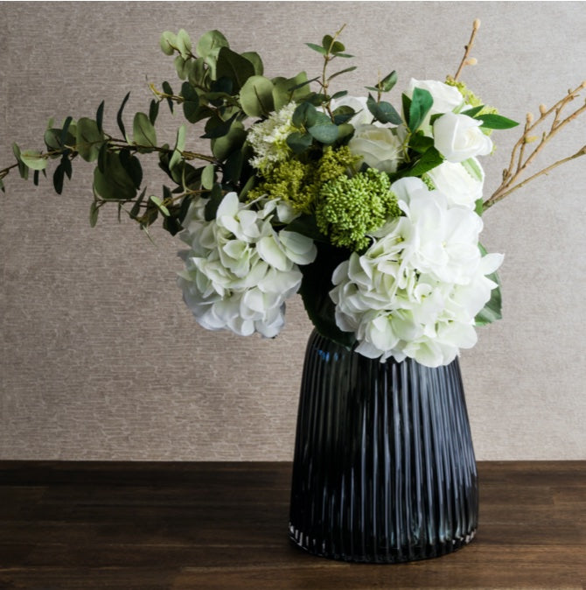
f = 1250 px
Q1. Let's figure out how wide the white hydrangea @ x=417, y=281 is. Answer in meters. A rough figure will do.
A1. 0.14 m

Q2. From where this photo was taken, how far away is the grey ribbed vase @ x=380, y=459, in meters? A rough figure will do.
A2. 1.15 m

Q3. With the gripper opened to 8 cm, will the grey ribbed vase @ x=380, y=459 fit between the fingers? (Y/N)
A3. N

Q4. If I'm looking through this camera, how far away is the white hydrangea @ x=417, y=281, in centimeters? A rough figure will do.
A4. 106 cm

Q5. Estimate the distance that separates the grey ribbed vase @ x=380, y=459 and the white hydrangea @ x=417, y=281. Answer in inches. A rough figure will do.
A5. 7 in

